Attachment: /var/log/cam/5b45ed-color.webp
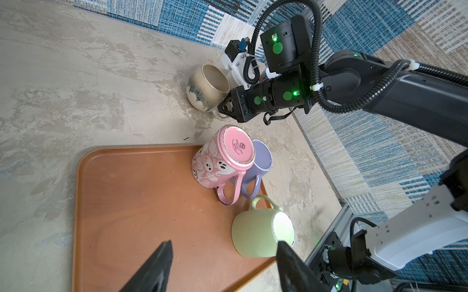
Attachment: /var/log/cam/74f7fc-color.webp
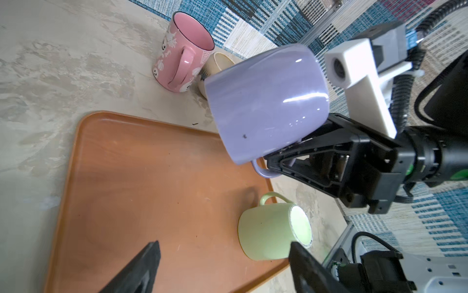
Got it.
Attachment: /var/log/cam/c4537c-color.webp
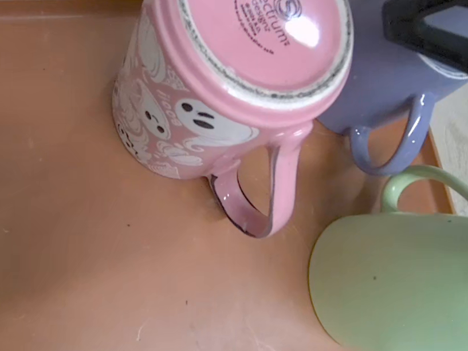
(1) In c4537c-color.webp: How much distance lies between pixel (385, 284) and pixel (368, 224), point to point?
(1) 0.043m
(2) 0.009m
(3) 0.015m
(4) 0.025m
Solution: 1
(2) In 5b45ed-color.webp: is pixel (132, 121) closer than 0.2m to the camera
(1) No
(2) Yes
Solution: 1
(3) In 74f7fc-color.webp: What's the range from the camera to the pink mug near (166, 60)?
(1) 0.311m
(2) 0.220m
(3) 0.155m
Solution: 1
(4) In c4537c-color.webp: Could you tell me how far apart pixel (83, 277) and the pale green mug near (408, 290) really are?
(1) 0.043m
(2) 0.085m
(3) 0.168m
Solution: 3
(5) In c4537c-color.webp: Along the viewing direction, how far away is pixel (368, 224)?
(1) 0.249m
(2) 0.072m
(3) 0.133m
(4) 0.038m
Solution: 1
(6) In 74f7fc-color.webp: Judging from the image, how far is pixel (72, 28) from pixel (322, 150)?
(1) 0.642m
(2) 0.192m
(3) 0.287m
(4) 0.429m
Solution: 4
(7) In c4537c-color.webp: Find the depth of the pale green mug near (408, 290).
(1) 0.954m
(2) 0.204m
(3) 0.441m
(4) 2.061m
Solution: 2
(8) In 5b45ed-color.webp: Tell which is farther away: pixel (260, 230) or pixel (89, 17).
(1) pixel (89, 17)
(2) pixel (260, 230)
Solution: 1
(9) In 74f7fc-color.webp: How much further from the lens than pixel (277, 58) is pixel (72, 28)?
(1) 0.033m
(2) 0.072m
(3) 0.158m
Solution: 3
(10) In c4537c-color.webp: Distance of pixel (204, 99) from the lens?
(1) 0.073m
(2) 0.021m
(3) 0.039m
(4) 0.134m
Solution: 4
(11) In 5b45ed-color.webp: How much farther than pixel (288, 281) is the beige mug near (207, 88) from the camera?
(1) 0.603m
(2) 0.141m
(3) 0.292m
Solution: 3
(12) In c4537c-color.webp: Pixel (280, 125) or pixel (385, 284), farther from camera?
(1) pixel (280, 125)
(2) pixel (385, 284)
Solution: 2
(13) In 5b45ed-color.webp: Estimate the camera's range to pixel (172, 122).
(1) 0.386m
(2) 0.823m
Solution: 1
